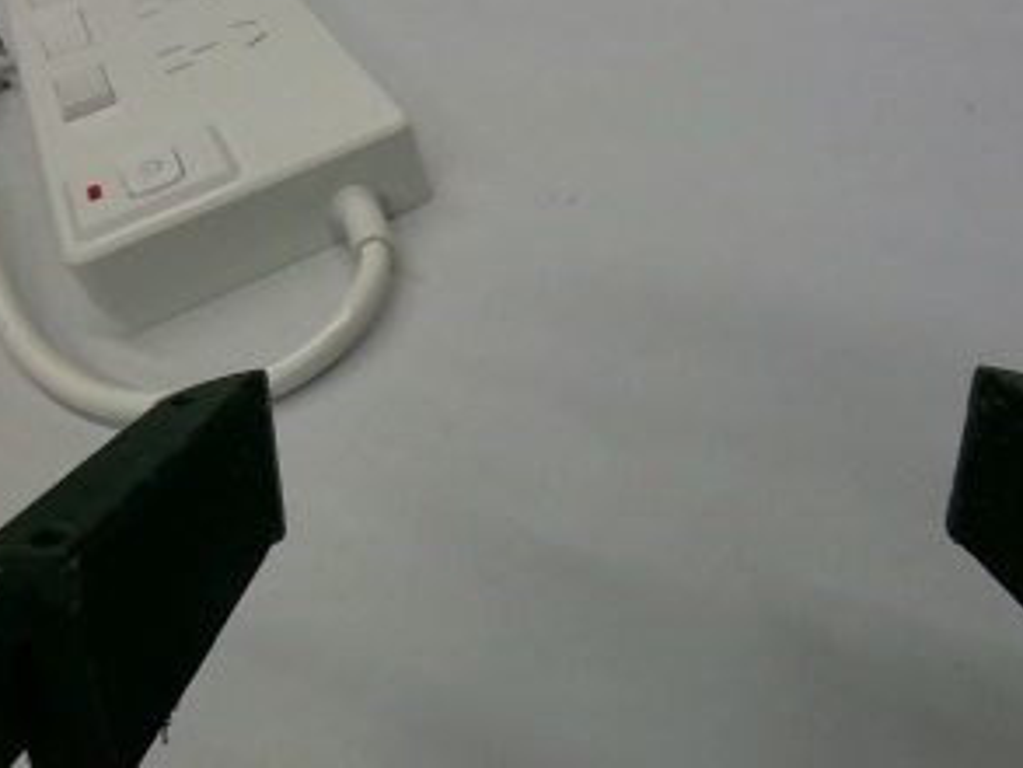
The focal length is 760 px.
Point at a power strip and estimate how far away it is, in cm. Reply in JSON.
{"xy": [211, 113], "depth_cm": 19.8}
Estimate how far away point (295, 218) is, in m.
0.19
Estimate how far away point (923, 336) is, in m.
0.16
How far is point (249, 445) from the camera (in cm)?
8.6
